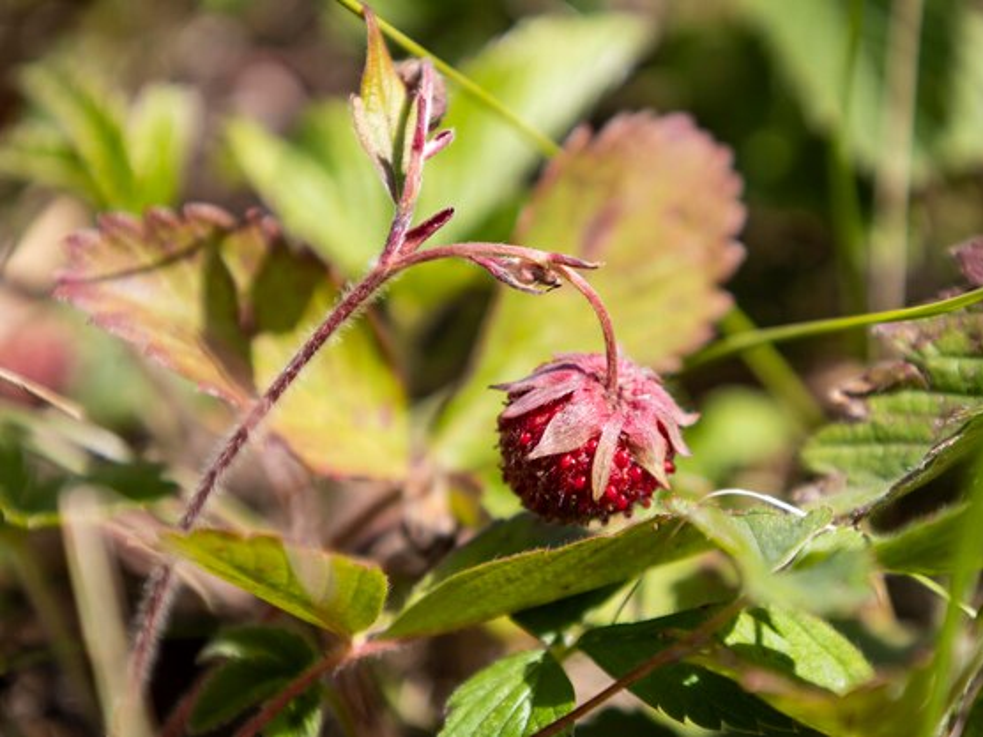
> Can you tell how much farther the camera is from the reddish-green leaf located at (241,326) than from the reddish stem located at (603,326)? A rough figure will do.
About 3 cm.
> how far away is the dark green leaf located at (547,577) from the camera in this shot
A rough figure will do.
About 13 cm.
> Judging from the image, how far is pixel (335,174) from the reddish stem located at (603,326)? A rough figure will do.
About 9 cm.
